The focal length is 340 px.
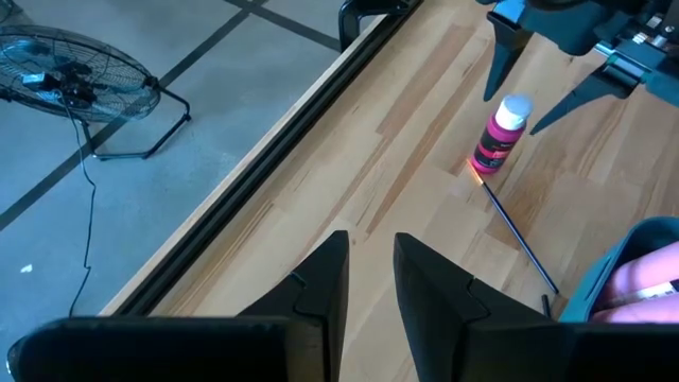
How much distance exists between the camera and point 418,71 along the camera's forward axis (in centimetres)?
46.3

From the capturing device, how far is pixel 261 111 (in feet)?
5.180

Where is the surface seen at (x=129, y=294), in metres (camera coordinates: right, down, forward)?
(-0.211, 0.100, 0.339)

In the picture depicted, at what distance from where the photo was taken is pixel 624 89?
233 mm

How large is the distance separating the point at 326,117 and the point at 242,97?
132.5cm

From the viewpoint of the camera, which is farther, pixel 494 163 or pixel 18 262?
pixel 18 262

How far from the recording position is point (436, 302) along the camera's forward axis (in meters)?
0.070

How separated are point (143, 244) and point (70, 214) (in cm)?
38.5

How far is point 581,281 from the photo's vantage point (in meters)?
0.311

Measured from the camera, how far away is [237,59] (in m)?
1.751

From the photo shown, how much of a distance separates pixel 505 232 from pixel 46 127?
209.8 cm

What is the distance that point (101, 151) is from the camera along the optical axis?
1552mm

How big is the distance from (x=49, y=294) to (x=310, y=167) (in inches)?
55.72

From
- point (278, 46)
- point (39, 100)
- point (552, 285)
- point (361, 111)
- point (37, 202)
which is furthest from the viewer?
point (278, 46)

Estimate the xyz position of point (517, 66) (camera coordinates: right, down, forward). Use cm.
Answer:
(23.4, -17.0, 45.4)

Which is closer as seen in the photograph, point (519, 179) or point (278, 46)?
point (519, 179)

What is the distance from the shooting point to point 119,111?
54.93 inches
